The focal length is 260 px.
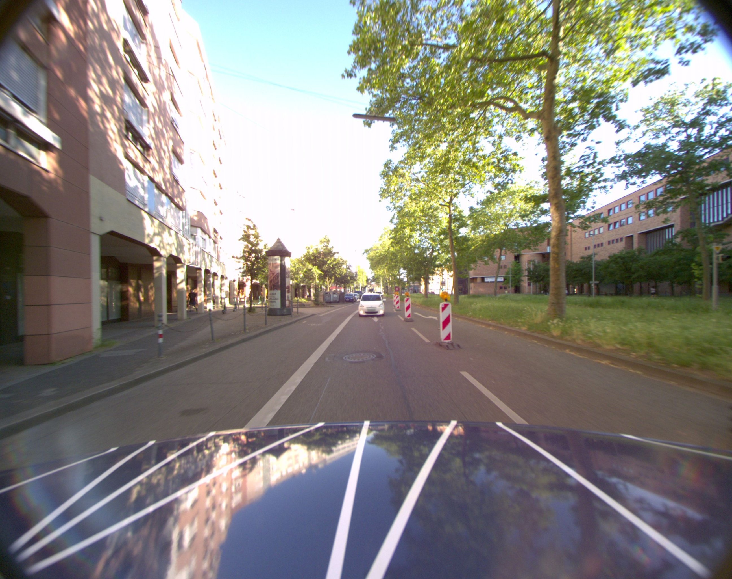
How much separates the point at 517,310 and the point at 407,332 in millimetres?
7343

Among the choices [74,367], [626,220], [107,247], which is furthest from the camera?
[626,220]

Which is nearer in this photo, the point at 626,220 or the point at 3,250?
the point at 3,250

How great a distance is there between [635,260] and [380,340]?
36483 mm

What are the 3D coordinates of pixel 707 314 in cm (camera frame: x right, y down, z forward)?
(1566, 104, 1185)

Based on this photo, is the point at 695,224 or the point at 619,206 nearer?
the point at 695,224

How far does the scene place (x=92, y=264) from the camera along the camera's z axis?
273 inches

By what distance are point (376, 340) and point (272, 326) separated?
6.19 meters

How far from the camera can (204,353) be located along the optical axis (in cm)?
718

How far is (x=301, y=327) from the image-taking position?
13096mm

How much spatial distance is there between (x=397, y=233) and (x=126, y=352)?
2237cm

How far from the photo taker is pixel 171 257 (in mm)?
12625

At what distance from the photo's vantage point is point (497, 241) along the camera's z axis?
33.2 metres

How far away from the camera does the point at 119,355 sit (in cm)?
681

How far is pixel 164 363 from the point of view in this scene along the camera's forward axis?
245 inches

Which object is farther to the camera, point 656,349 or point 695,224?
point 695,224

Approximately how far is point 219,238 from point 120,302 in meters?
13.6

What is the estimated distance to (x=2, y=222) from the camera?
5123 mm

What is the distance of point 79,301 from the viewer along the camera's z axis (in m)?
6.24

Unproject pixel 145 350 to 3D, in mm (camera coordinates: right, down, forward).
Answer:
(-6484, 1681, 7493)

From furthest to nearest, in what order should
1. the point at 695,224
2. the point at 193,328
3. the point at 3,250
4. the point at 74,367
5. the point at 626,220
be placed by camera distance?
the point at 626,220
the point at 695,224
the point at 193,328
the point at 3,250
the point at 74,367

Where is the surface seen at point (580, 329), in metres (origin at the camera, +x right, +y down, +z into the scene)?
(6.42, 1.11, 7.75)

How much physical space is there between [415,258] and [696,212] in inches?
783
